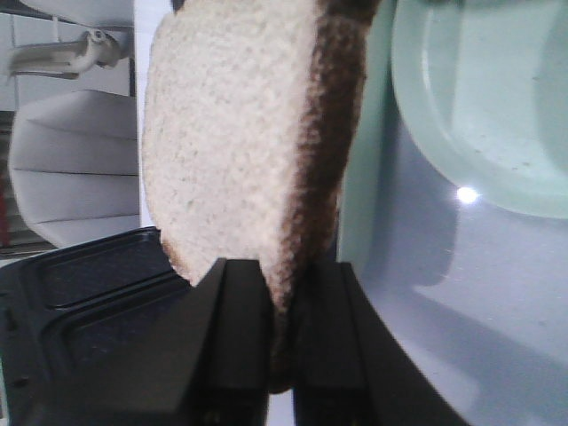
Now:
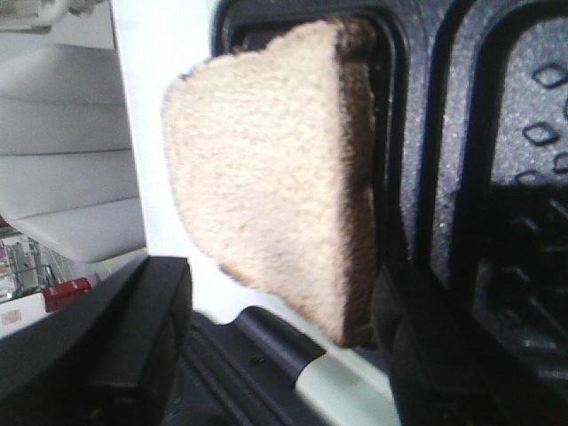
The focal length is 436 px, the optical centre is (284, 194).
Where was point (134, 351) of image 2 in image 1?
on the gripper
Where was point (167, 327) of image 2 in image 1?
on the gripper
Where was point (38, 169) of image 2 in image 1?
[59, 184]
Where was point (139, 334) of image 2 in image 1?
on the gripper
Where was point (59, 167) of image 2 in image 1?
[76, 184]
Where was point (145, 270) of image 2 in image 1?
on the gripper
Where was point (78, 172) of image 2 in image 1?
[91, 190]
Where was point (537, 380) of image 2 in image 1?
on the gripper
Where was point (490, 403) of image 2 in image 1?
on the gripper
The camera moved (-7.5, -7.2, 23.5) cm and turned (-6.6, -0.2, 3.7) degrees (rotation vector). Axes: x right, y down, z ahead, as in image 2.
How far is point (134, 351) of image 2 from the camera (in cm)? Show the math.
In image 1: it moves with the camera, so can't triangulate
Estimated depth ≈ 8.2 cm
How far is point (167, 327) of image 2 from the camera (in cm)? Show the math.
In image 1: it moves with the camera, so can't triangulate
Estimated depth ≈ 9.5 cm
